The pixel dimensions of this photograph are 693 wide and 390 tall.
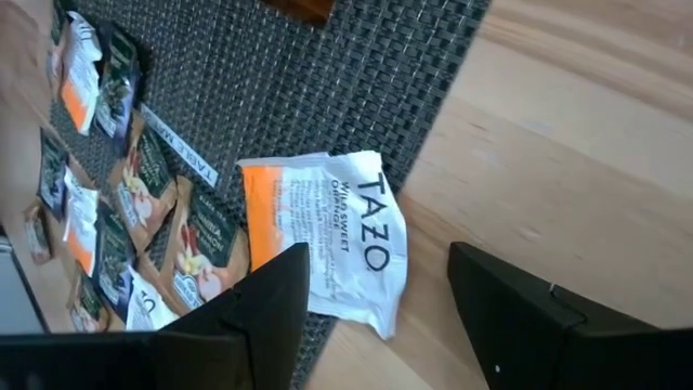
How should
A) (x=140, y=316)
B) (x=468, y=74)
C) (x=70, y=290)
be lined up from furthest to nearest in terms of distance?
1. (x=70, y=290)
2. (x=140, y=316)
3. (x=468, y=74)

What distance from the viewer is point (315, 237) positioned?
13.1cm

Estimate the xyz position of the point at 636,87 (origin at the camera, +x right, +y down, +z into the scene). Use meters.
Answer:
(0.062, -0.024, 0.076)

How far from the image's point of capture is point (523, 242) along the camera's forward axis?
9.2 cm

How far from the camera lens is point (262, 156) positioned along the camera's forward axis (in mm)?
155

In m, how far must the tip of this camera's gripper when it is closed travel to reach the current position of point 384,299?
0.017

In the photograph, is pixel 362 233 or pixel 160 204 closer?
pixel 362 233

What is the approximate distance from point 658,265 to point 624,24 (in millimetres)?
53

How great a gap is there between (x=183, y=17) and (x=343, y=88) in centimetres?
12.0

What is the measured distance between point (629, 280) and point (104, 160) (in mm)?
319

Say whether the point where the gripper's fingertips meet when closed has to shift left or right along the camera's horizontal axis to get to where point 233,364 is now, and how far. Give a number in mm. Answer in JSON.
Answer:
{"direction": "left", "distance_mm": 29}

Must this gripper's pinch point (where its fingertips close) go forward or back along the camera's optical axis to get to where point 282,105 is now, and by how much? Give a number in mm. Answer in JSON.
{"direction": "forward", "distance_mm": 34}

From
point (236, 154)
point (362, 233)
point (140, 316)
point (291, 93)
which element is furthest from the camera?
point (140, 316)

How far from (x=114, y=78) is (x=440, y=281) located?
0.793 feet

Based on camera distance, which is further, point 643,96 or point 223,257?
point 223,257

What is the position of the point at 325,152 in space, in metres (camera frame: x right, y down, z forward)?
(-0.010, -0.016, 0.132)

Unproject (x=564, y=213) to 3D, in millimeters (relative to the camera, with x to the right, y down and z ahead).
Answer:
(52, 4, 86)

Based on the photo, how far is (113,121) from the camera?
0.767 feet

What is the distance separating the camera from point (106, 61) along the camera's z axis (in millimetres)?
238

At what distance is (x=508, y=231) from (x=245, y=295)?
0.225 ft

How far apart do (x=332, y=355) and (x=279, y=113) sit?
10.0 centimetres

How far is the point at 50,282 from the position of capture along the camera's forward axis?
38.4 cm

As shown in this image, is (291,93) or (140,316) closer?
(291,93)

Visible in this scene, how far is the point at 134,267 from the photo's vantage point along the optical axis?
248mm

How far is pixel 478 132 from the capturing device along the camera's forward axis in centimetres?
9.7

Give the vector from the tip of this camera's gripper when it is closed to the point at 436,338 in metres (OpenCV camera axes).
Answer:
(0.016, 0.026, 0.000)

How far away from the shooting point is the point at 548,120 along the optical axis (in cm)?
8.6
